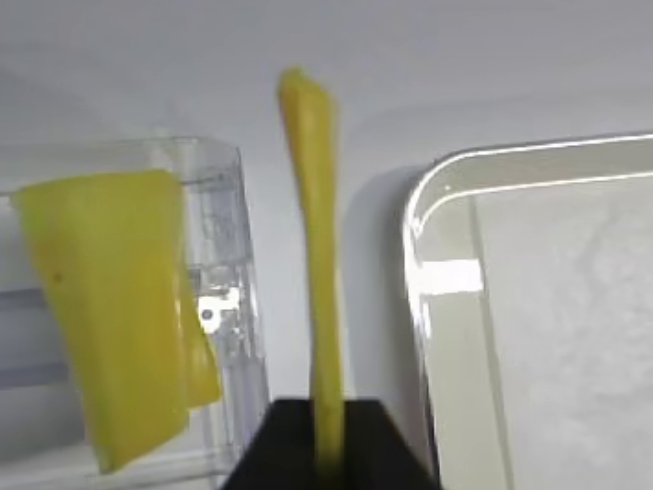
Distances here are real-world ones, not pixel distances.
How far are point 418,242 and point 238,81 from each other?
9.1 centimetres

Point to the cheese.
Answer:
(317, 244)

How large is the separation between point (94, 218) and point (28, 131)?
10.0 centimetres

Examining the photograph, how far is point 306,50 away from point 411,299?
4.05 inches

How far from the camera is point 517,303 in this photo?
1.123ft

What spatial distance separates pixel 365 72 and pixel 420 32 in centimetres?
2.7

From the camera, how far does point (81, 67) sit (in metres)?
0.336

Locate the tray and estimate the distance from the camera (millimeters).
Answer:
(440, 251), 341 millimeters

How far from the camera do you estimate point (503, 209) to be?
34.5 cm

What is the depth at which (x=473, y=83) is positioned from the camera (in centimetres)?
35.0

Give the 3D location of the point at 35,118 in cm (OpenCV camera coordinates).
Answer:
(-10.7, -4.6, 33.3)

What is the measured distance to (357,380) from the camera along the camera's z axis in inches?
13.17

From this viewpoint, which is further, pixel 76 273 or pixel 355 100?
pixel 355 100

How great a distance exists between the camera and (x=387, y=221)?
0.342 metres

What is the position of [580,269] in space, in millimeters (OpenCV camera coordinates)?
(97, 10, 346)

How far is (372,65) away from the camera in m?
0.347

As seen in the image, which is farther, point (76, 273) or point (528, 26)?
point (528, 26)

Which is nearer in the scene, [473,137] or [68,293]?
[68,293]

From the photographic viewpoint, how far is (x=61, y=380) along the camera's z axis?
325 mm
